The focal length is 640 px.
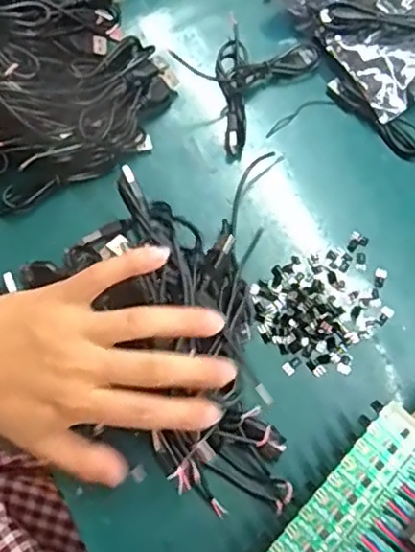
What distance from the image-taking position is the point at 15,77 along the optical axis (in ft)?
1.31

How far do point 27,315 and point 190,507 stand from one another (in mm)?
147

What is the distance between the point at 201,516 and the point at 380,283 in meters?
0.19

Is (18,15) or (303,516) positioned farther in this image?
(18,15)

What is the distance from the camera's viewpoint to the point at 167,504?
1.266 feet

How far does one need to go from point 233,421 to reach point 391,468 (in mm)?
92

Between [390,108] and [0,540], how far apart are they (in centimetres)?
40.6

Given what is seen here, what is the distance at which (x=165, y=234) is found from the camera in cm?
39.4

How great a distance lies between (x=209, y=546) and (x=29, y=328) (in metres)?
0.16

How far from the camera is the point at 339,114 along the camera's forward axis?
0.47m

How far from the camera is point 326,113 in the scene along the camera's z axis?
18.64 inches

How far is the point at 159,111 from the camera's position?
1.514 ft

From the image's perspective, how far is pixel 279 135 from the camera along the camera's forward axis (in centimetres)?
46.5

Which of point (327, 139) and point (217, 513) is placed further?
point (327, 139)

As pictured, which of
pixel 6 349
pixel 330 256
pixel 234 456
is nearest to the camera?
pixel 6 349

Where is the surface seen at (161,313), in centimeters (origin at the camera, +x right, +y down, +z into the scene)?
(-2.5, 2.0, 35.5)

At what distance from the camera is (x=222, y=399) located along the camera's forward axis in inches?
14.77

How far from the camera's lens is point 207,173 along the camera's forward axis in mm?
457

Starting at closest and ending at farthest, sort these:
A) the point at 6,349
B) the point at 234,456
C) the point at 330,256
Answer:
1. the point at 6,349
2. the point at 234,456
3. the point at 330,256

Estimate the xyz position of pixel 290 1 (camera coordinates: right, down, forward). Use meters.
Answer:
(0.065, -0.212, 0.482)

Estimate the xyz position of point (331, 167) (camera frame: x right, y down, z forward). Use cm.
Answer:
(9.0, -7.9, 46.3)

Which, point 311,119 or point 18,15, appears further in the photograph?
point 311,119

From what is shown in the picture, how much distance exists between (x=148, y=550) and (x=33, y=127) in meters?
0.27
